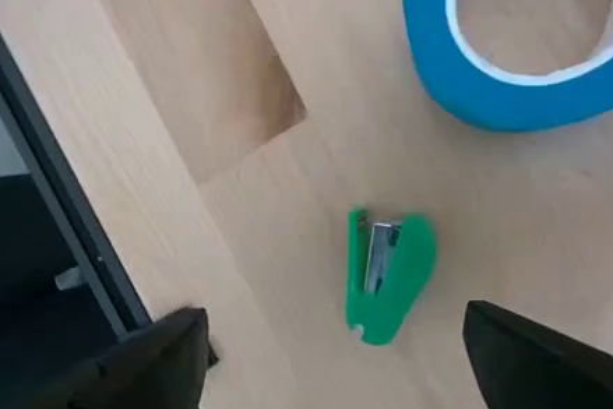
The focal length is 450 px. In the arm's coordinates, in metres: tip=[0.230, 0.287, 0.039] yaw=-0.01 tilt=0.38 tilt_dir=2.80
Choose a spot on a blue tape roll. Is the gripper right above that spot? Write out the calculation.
Blue tape roll: pixel (542, 59)
Going straight down, the gripper lands at: (360, 285)
Error right in the picture ~ 0.042 m
Error up in the picture ~ 0.063 m
Picture right, in the arm's axes = (cos(yaw), sin(yaw)) = (cos(-0.01), sin(-0.01)) = (1.000, -0.010)
Picture up, in the arm's axes = (-sin(yaw), cos(yaw)) = (0.010, 1.000)
Move = error right * picture right + error up * picture up = 0.042 * (1.000, -0.010) + 0.063 * (0.010, 1.000) = (0.043, 0.063) m
Target = tip + move = (0.230, 0.287) + (0.043, 0.063) = (0.273, 0.350) m
Length of the move = sqrt(0.043**2 + 0.063**2) = 0.076 m
Lined up (within 0.02 m)? 0.076 >= 0.02, so no
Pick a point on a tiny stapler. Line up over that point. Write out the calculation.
Tiny stapler: pixel (387, 274)
Going straight down, the gripper lands at: (360, 285)
Error right in the picture ~ 0.008 m
Error up in the picture ~ 0.004 m
Picture right, in the arm's axes = (cos(yaw), sin(yaw)) = (cos(-0.01), sin(-0.01)) = (1.000, -0.010)
Picture up, in the arm's axes = (-sin(yaw), cos(yaw)) = (0.010, 1.000)
Move = error right * picture right + error up * picture up = 0.008 * (1.000, -0.010) + 0.004 * (0.010, 1.000) = (0.008, 0.004) m
Target = tip + move = (0.230, 0.287) + (0.008, 0.004) = (0.238, 0.291) m
Length of the move = sqrt(0.008**2 + 0.004**2) = 0.009 m
Lined up before the move (within 0.02 m)? 0.009 < 0.02, so yes
